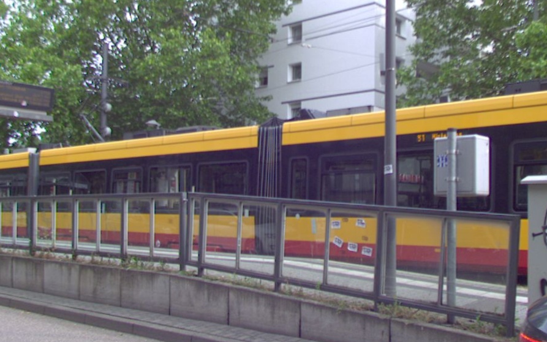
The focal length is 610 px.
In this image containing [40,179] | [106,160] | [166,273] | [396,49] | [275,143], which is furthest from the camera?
[40,179]

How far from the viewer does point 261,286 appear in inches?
252

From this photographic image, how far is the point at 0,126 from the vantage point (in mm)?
38605

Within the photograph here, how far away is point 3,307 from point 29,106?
4.98m

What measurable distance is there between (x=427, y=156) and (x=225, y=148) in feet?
15.8

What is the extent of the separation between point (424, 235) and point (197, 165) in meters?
6.53

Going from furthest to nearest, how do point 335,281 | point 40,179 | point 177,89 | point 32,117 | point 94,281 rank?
point 177,89
point 40,179
point 32,117
point 94,281
point 335,281

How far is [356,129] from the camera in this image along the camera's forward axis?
41.5 ft

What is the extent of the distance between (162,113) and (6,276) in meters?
27.2

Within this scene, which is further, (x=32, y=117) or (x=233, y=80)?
(x=233, y=80)

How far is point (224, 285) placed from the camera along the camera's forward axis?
664 centimetres

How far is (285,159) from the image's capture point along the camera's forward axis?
1371 centimetres

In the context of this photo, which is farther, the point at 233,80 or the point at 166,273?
the point at 233,80

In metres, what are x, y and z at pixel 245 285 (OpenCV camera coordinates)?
(-0.30, 1.20, 6.57)

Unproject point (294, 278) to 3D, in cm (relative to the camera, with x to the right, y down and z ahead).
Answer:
(22, 106, 613)

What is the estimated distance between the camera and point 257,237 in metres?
14.3

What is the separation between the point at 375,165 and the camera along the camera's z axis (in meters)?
12.2

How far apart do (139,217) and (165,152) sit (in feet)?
6.74

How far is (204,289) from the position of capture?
6751 millimetres

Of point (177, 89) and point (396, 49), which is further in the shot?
point (177, 89)

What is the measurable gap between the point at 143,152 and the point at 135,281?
33.0 ft

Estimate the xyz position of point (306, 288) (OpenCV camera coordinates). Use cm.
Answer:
(34, 115, 615)

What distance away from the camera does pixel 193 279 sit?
22.5ft
